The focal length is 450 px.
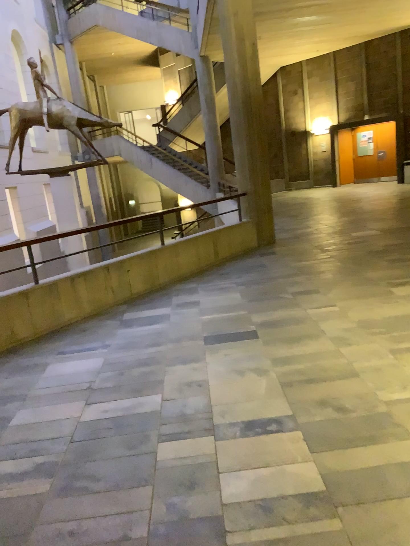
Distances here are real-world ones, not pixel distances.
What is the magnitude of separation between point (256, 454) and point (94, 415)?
1.07 metres

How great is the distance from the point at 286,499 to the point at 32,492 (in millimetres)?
1177

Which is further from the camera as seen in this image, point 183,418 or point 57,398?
point 57,398

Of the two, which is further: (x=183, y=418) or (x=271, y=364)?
(x=271, y=364)

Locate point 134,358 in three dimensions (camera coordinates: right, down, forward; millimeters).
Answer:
(-541, 711, 3537)

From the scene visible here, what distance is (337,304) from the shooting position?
13.6ft

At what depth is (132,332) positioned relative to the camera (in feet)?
13.6

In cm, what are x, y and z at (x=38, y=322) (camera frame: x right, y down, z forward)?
(-160, 53, 439)

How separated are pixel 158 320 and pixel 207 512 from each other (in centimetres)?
261

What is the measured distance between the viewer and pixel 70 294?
184 inches

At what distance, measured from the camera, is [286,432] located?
7.70 ft

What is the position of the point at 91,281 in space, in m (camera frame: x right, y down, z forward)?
(-1.20, 0.16, 4.88)

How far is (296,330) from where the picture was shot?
12.1 feet

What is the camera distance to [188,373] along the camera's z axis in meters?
3.17

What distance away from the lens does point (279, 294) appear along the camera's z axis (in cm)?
472

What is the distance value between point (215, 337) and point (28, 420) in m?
1.57

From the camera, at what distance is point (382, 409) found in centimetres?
244

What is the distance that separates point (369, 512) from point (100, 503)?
1.13m

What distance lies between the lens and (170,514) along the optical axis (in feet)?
6.24

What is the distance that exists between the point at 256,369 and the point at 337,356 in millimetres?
570
